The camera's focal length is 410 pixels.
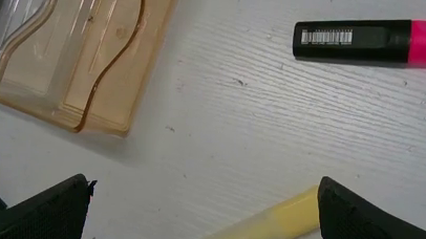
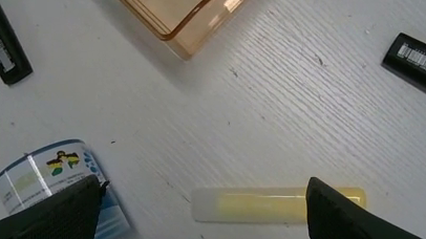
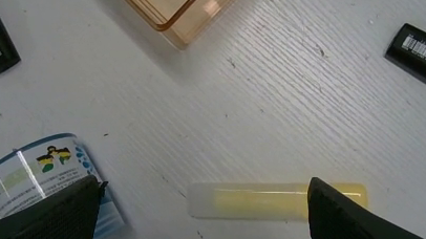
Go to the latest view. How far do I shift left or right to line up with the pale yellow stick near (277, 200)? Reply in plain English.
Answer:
It comes to 0.045 m to the right.
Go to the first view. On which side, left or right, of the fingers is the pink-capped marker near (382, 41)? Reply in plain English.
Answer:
Pretty sure it's right.
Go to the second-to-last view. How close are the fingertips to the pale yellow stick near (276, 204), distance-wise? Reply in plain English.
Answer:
0.146 m from the fingertips.
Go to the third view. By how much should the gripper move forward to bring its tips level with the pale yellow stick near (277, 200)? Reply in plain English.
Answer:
0.063 m more.
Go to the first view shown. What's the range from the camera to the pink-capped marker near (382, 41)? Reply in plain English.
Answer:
That's 0.255 m.
